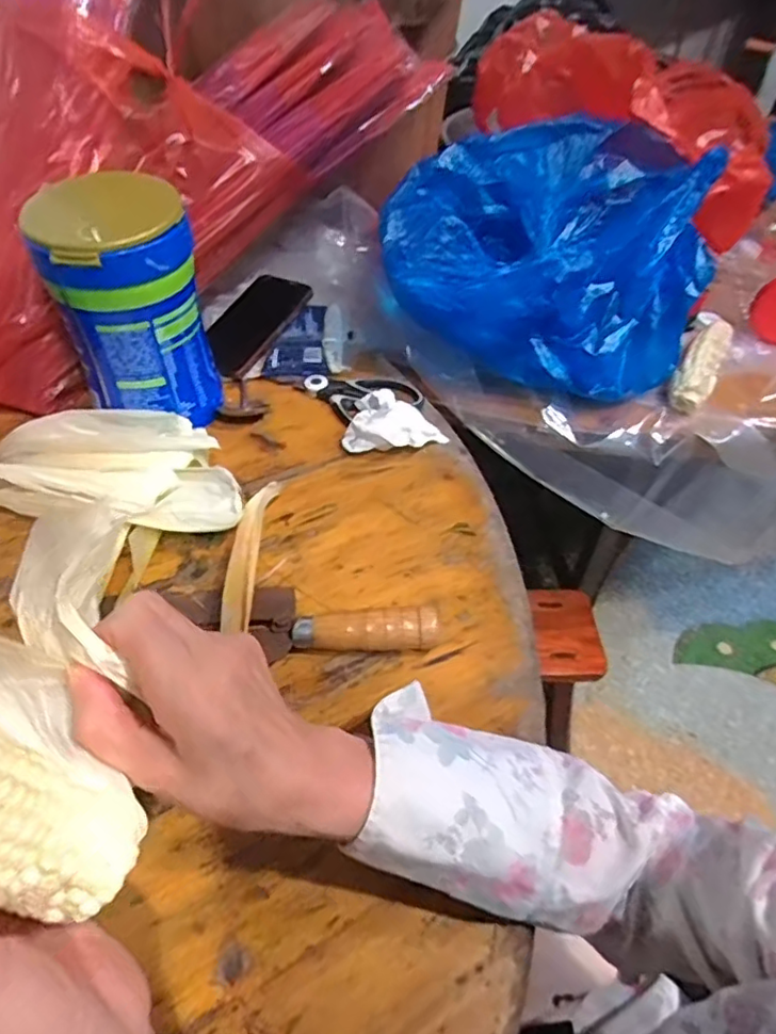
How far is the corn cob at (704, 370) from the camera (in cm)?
73.2
